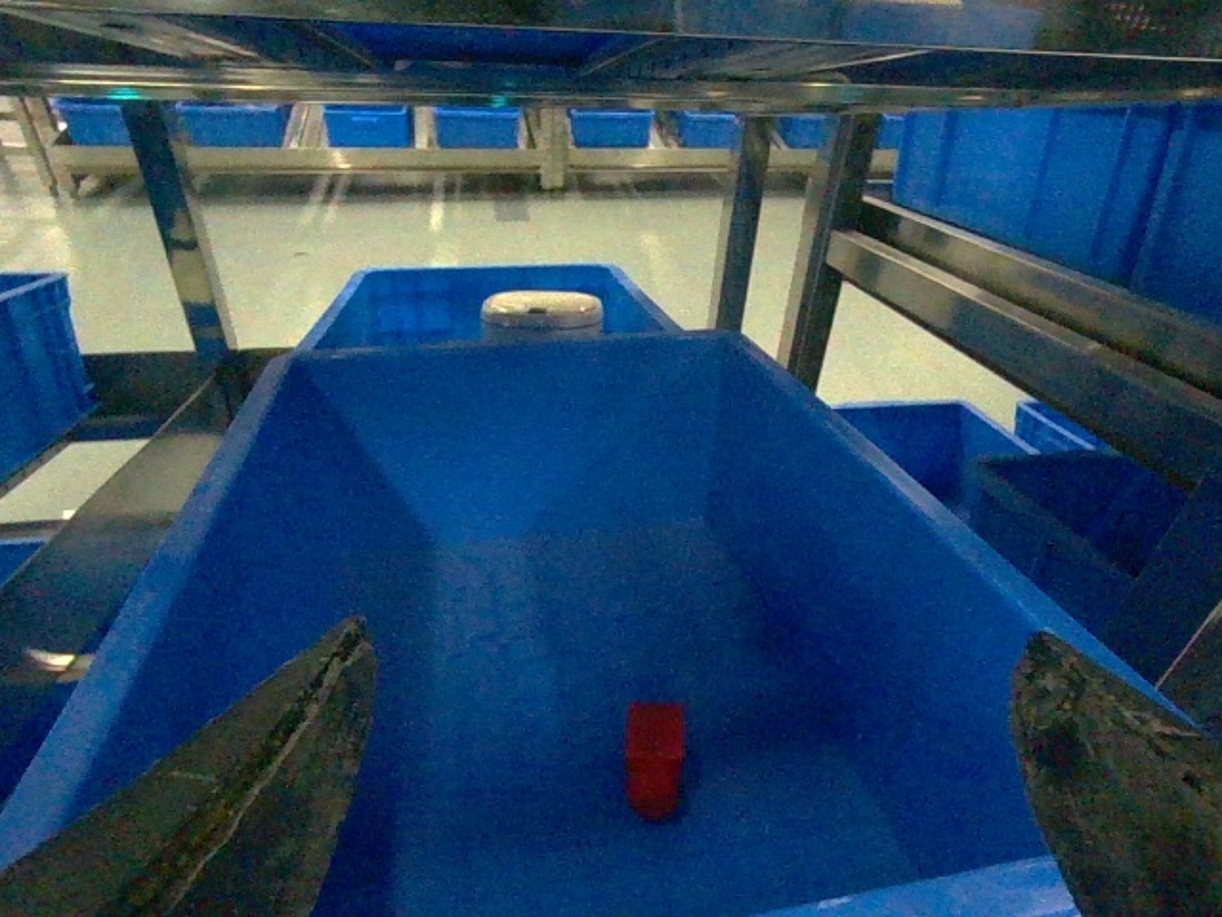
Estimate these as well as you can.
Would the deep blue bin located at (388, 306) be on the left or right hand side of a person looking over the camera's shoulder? left
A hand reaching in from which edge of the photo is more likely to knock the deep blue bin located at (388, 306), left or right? left
